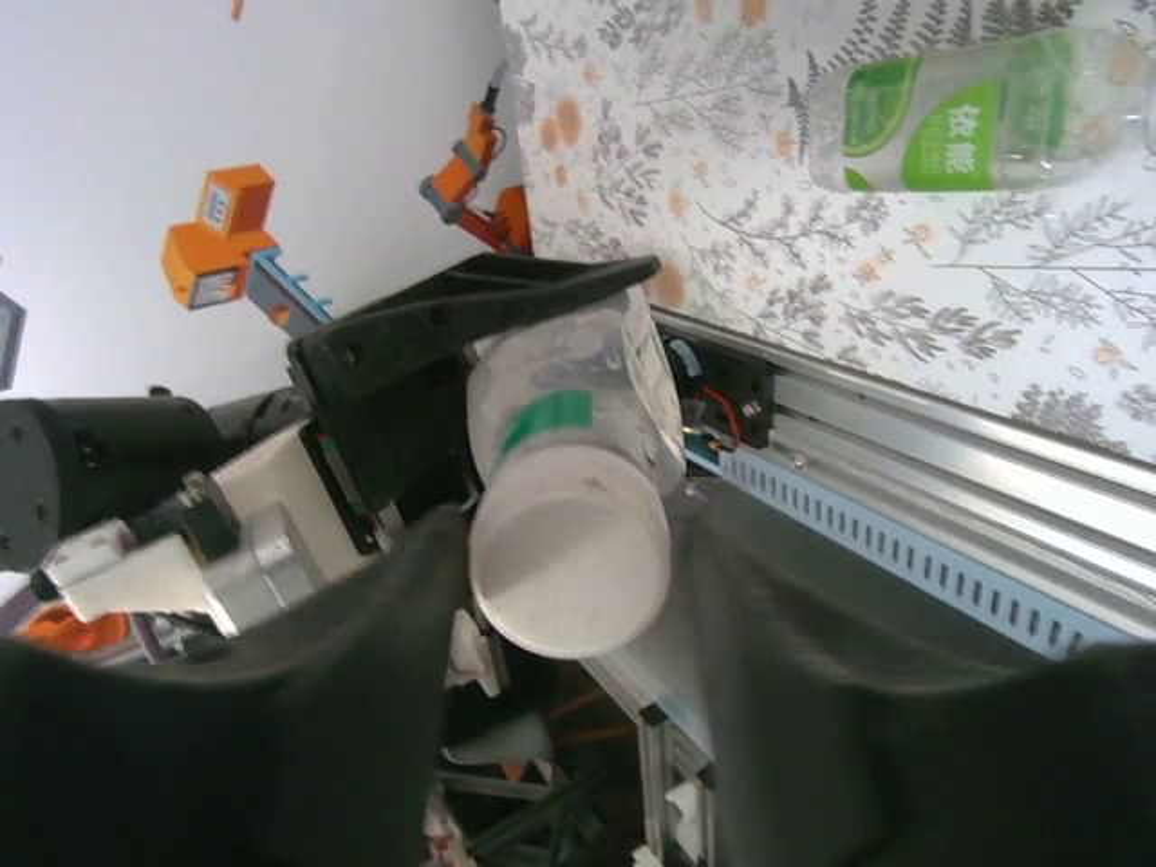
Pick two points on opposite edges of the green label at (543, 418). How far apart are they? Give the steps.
Real size ≈ 2.1 cm
Edge pixels: (508, 430), (593, 403)
Size in pixels = √((593 − 508)² + (430 − 403)²) = 89 px
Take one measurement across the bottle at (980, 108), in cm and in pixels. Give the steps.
Real size ≈ 5.7 cm
Edge pixels: (970, 47), (994, 189)
Size in pixels = √((994 − 970)² + (189 − 47)²) = 144 px
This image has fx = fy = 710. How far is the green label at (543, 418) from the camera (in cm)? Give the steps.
Distance from the camera = focal length × real size / size in pixels = 710 × 2.1 / 89 = 16.8 cm
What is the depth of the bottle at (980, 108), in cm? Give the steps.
Distance from the camera = focal length × real size / size in pixels = 710 × 5.7 / 144 = 28.1 cm
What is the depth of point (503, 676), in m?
1.462
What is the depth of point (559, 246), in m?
0.716
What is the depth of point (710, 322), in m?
0.552
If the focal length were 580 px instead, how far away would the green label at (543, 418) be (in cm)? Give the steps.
Distance from the camera = focal length × real size / size in pixels = 580 × 2.1 / 89 = 13.7 cm
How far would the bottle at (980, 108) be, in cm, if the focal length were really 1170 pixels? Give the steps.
Distance from the camera = focal length × real size / size in pixels = 1170 × 5.7 / 144 = 46.3 cm
